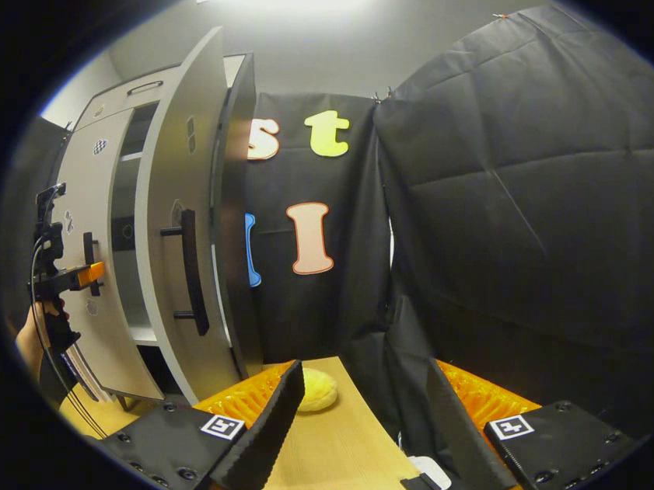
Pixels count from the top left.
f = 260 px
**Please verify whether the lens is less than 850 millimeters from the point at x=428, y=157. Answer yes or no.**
yes

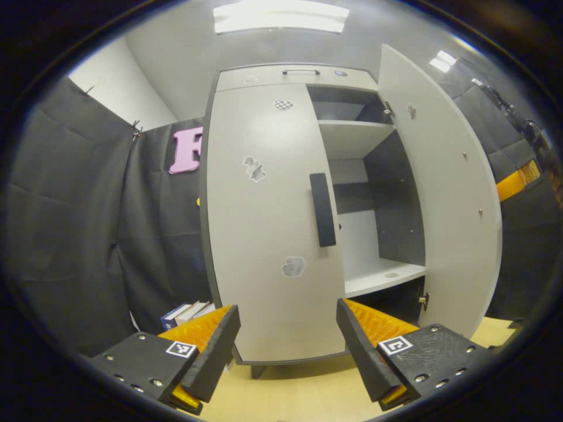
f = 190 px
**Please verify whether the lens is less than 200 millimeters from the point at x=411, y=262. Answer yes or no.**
no

